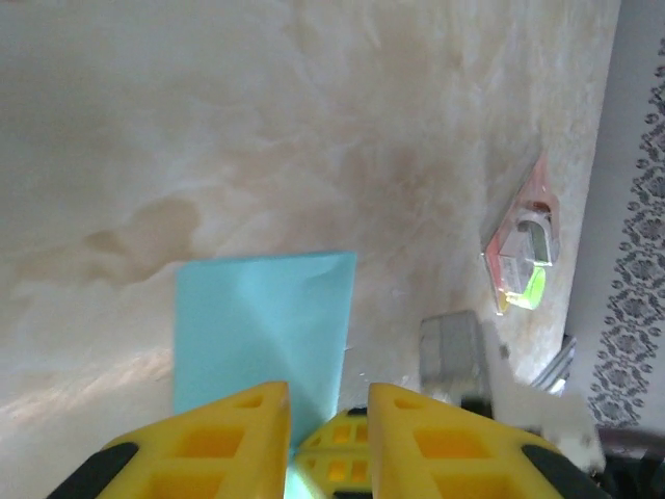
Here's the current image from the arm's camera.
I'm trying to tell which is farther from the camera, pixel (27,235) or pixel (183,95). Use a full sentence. As for pixel (27,235) and pixel (183,95), the farther away is pixel (183,95).
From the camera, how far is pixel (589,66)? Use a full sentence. The photo places pixel (589,66) at a depth of 456 millimetres.
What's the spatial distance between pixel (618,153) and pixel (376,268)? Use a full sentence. A string stretched from pixel (618,153) to pixel (376,268) would measure 529 millimetres.
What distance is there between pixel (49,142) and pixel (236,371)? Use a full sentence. A string stretched from pixel (49,142) to pixel (236,371) would measure 114 millimetres.
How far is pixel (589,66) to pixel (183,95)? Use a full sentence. Going straight from pixel (589,66) to pixel (183,95) covers 494 millimetres.
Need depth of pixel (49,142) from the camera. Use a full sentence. Pixel (49,142) lies at roughly 117 millimetres from the camera.
